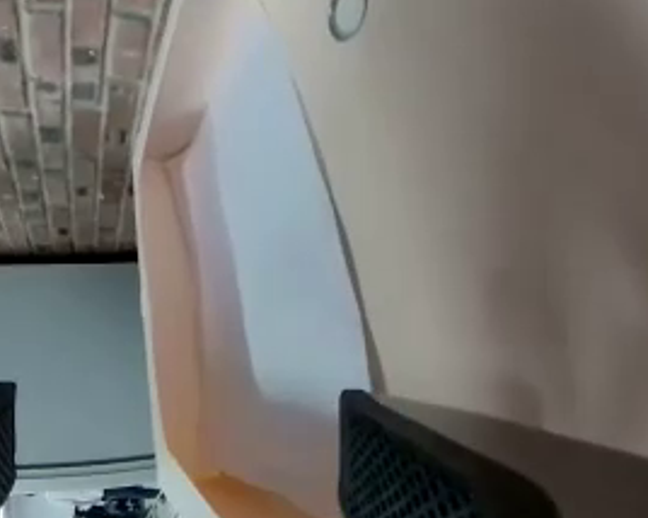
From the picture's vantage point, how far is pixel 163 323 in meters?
0.259

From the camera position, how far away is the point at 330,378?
176 millimetres

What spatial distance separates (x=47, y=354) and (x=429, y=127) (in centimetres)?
87.5

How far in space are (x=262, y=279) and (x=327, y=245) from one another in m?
0.068

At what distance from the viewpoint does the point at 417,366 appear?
0.451 feet

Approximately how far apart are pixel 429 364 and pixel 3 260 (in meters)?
1.105

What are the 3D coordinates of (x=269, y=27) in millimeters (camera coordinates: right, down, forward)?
(-24, -139, 200)

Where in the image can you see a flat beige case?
(600, 95)

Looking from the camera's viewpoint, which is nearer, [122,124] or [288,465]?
[288,465]

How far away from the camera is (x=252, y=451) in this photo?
23.3 centimetres

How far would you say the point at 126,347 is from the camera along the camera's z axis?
77.6 cm

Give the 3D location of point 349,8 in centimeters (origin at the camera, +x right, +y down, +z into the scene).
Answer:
(1.9, -10.8, 14.8)

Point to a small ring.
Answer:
(346, 6)

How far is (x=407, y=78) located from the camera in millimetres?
131

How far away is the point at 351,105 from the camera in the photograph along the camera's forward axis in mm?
156

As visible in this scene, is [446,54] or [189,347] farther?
[189,347]

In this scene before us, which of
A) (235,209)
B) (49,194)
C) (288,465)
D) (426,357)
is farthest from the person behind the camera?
(49,194)

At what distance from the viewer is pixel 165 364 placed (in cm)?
25.1

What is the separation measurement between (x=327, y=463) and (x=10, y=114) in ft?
2.002
